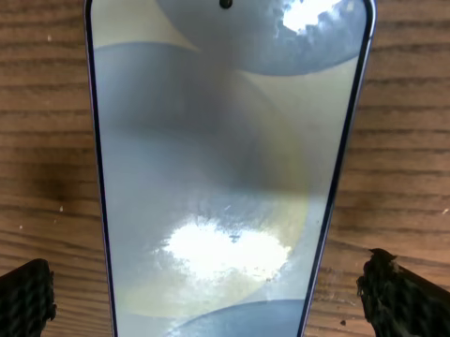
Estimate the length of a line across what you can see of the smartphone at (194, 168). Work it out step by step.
Actual size ≈ 7.6 cm
Opposite edges: (98, 168), (340, 168)
Size in the image = 340 - 98 = 242 px
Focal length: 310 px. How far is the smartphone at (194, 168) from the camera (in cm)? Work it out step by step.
Distance from the camera = focal length · actual size / size in the image = 310 · 7.6 / 242 = 9.7 cm
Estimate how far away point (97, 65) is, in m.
0.087
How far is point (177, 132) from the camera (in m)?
0.092
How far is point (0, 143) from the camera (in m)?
0.105
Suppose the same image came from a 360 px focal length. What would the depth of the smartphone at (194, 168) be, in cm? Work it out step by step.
Distance from the camera = focal length · actual size / size in the image = 360 · 7.6 / 242 = 11.3 cm
